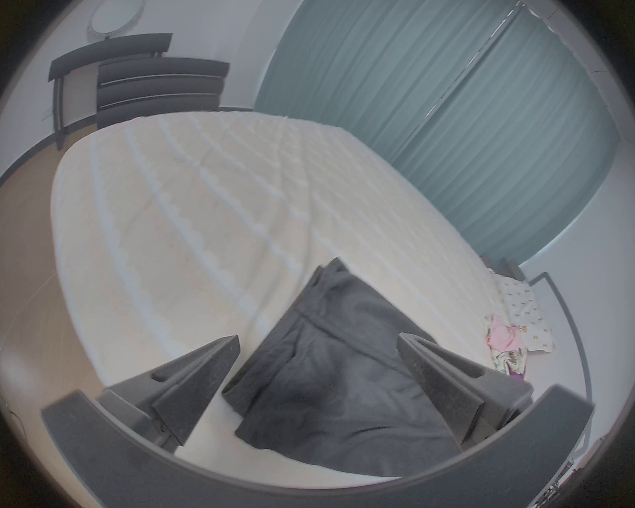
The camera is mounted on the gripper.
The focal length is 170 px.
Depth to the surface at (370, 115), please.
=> 1196mm
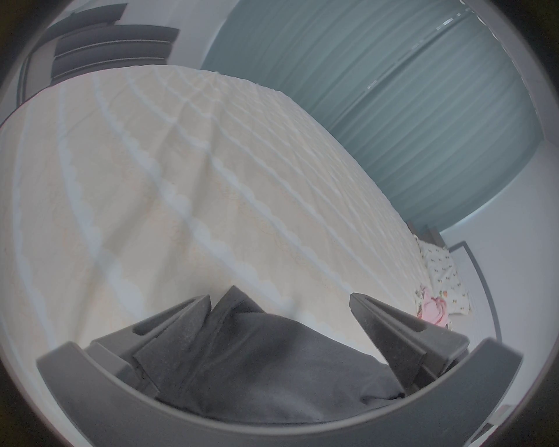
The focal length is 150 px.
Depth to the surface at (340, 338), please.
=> 151mm
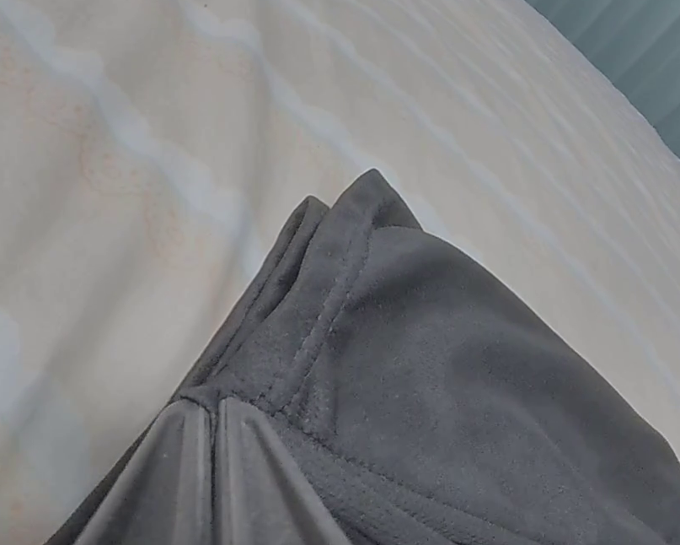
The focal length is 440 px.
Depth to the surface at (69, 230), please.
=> 97mm
